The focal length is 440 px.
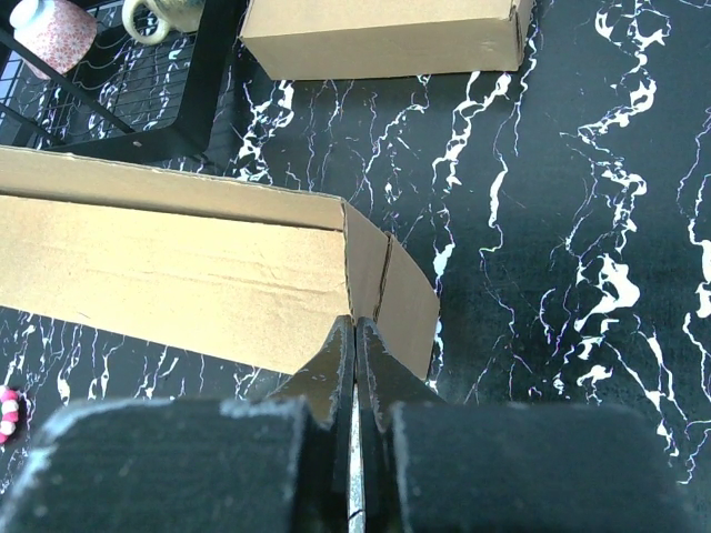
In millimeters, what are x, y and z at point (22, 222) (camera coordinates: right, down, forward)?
(-202, -29, 257)

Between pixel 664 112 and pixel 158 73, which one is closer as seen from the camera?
pixel 664 112

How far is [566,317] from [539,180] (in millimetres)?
109

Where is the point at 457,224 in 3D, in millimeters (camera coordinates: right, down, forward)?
(79, -38, 356)

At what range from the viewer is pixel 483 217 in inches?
13.74

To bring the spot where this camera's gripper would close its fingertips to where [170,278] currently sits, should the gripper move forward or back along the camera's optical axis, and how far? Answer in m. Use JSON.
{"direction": "forward", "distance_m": 0.070}

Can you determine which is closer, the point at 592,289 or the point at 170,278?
the point at 170,278

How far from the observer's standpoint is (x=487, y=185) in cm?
35.4

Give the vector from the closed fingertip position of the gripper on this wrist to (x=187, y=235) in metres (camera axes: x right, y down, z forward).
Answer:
(-0.086, -0.037, 0.071)

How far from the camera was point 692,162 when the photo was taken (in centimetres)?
30.3

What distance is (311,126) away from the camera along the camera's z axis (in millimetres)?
439

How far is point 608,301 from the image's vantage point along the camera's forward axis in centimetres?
30.1

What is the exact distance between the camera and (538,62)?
14.37 inches

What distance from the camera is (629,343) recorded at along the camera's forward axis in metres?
0.290

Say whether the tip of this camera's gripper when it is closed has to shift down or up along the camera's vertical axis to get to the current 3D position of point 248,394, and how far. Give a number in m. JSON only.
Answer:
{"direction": "down", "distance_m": 0.091}

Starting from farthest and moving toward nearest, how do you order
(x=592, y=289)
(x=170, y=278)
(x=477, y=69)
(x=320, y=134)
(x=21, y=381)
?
(x=21, y=381) > (x=320, y=134) > (x=477, y=69) > (x=592, y=289) > (x=170, y=278)

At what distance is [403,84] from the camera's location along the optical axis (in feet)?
1.345

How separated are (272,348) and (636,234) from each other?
10.46 inches

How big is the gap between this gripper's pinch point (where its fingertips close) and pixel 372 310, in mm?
23

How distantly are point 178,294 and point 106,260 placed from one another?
5.3 centimetres

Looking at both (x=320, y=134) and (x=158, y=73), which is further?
(x=158, y=73)

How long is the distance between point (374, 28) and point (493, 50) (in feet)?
0.328

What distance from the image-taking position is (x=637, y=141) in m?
0.320

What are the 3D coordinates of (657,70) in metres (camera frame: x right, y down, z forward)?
(0.226, -0.153, 0.327)

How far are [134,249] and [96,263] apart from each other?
26 mm

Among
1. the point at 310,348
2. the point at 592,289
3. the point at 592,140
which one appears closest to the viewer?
the point at 310,348

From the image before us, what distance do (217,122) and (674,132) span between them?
434 millimetres
